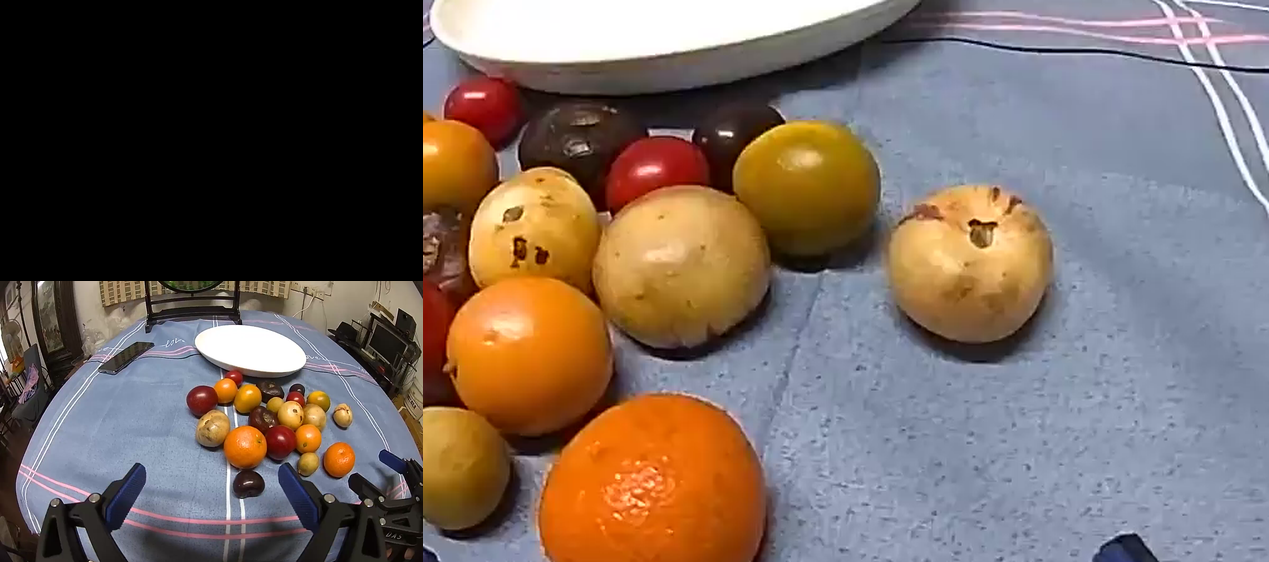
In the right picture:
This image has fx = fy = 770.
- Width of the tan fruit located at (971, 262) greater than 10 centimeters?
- nope
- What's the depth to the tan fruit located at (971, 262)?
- about 17.4 centimeters
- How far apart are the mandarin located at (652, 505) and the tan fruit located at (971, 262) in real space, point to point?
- about 9.2 centimeters
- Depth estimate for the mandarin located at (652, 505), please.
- about 12.8 centimeters
